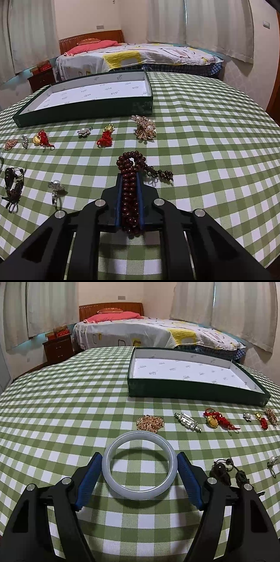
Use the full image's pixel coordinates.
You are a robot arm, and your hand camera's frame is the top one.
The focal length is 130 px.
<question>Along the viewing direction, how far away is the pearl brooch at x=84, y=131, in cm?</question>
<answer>19.1 cm</answer>
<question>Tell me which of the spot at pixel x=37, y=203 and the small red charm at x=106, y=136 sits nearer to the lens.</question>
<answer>The spot at pixel x=37, y=203</answer>
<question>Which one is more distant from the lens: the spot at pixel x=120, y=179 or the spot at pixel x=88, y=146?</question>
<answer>The spot at pixel x=88, y=146</answer>
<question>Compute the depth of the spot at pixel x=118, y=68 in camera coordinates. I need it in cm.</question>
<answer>58.4 cm</answer>
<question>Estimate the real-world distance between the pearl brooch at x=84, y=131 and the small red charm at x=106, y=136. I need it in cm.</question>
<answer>4.4 cm</answer>
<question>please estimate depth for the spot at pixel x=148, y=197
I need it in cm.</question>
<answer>7.9 cm</answer>
